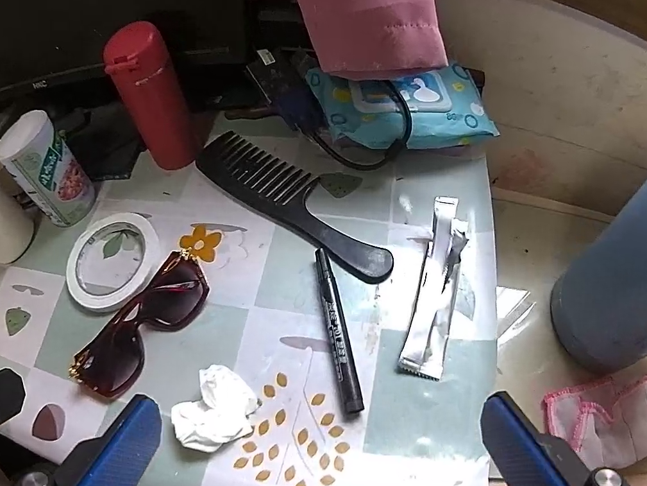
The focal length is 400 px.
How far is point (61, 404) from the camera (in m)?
0.279
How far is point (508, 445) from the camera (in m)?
0.093
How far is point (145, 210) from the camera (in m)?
0.368
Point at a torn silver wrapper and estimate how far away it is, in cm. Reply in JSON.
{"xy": [432, 301], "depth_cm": 29.8}
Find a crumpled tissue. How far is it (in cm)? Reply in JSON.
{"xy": [214, 416], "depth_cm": 26.1}
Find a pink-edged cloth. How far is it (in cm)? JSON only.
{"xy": [608, 420], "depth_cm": 34.2}
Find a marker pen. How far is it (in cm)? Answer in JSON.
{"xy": [339, 333], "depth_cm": 28.8}
